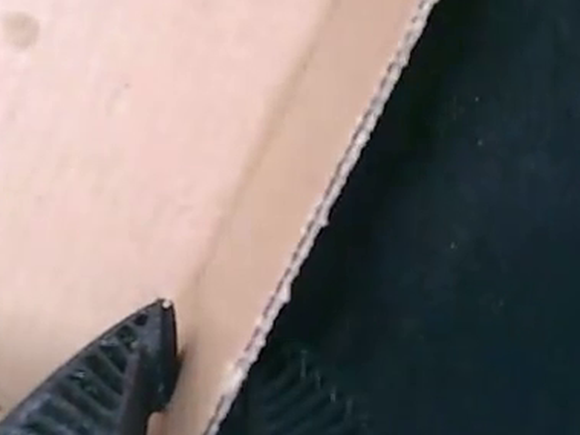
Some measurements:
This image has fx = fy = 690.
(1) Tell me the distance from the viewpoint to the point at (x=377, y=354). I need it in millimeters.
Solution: 167 millimeters
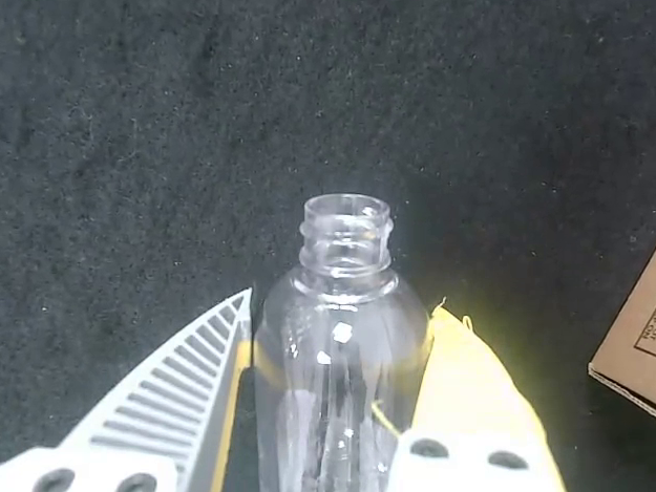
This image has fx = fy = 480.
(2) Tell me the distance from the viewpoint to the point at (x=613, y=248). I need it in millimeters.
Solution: 177 millimeters
